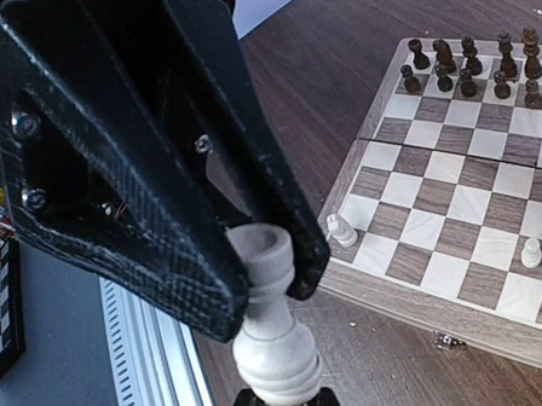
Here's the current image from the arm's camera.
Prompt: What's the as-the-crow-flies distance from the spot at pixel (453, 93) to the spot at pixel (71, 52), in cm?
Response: Roughly 36.0 cm.

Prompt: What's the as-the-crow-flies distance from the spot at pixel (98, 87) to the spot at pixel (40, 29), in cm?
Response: Roughly 2.0 cm.

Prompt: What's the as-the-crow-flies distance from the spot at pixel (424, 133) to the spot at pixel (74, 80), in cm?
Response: Roughly 33.5 cm.

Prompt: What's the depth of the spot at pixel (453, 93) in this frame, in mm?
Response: Roughly 352 mm.

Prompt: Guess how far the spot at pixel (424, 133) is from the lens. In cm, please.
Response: Roughly 34.9 cm.

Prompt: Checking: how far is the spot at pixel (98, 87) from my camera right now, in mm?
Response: Roughly 67 mm.

